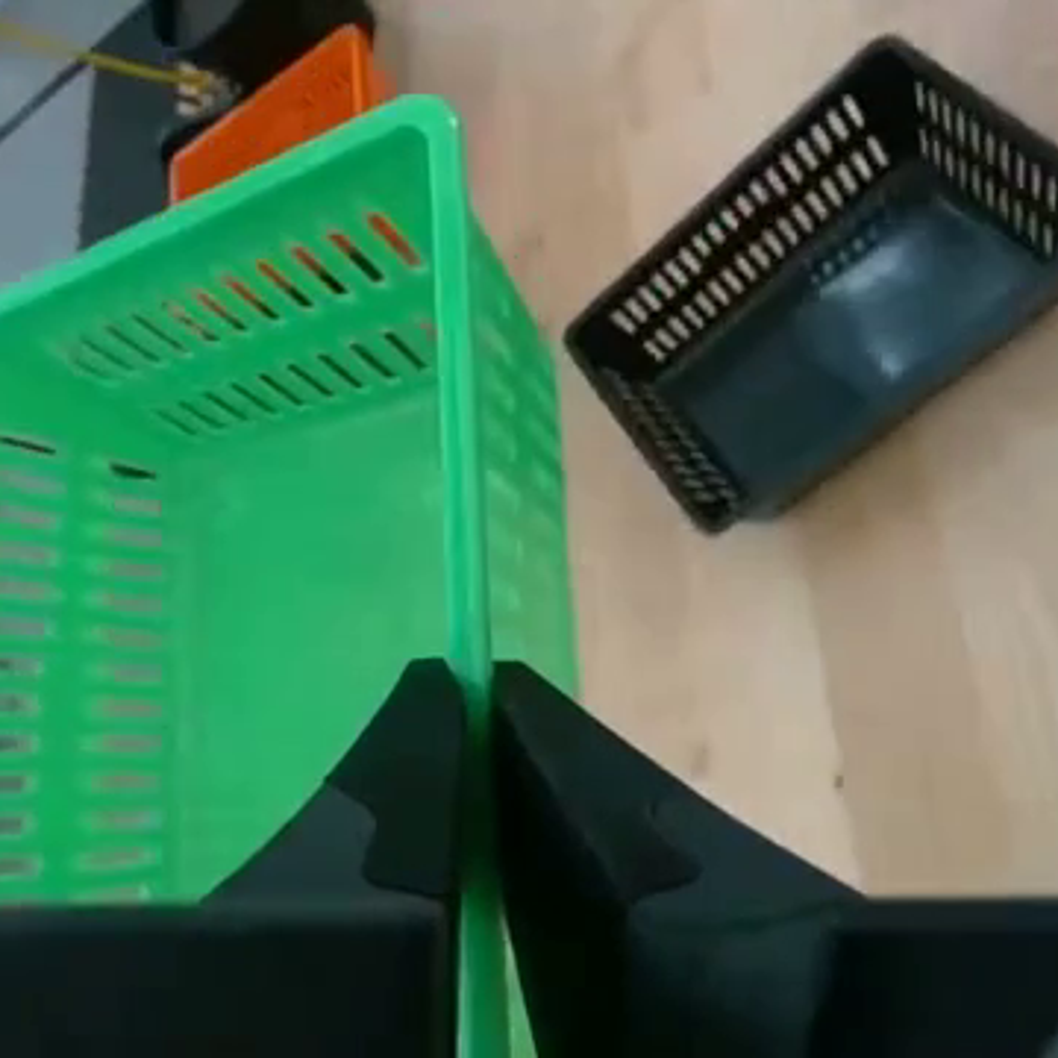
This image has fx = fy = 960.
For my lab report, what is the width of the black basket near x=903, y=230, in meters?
Something like 0.109 meters.
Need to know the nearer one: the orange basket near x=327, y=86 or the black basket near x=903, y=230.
The black basket is closer.
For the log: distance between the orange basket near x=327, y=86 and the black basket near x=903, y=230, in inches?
Approximately 12.4 inches.
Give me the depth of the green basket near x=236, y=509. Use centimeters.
It's about 20.0 centimeters away.
